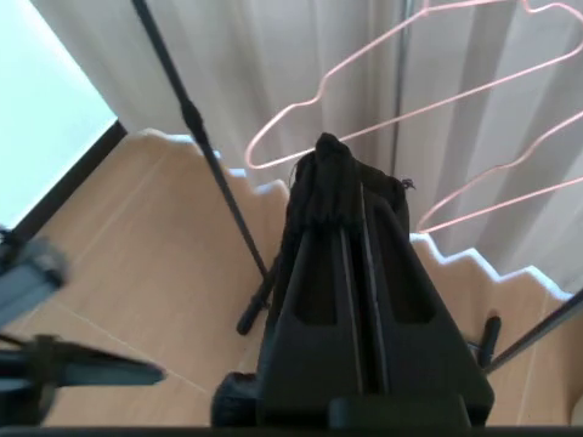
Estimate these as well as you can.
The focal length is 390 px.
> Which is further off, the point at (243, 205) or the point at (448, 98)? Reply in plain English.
That's the point at (243, 205).
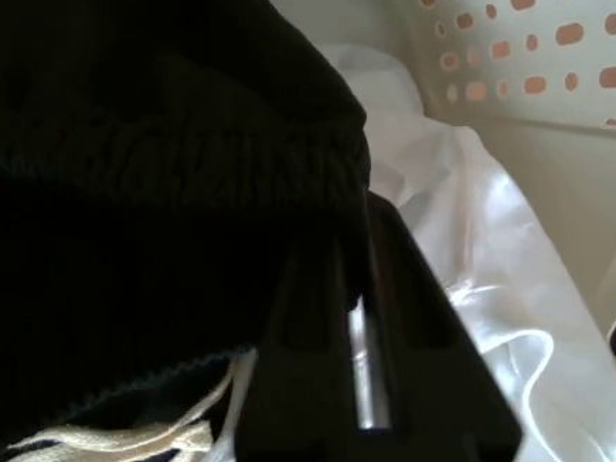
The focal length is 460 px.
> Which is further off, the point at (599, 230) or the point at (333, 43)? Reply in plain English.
That's the point at (333, 43).
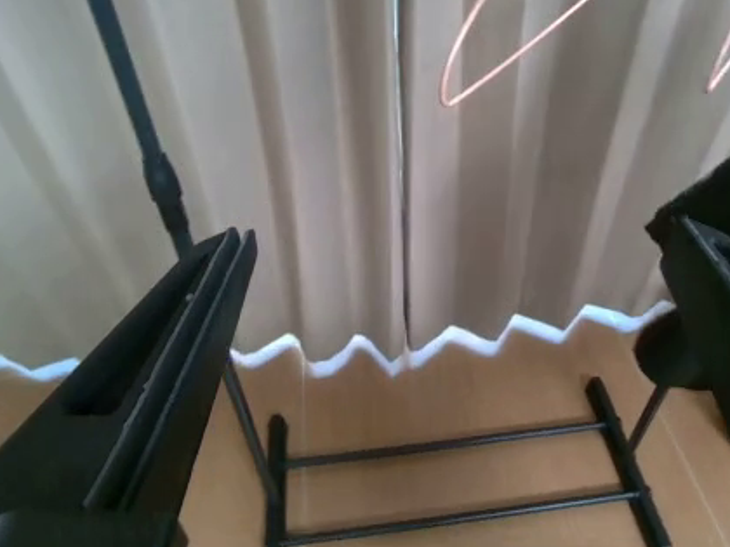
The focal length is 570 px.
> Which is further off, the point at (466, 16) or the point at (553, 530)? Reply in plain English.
That's the point at (553, 530).
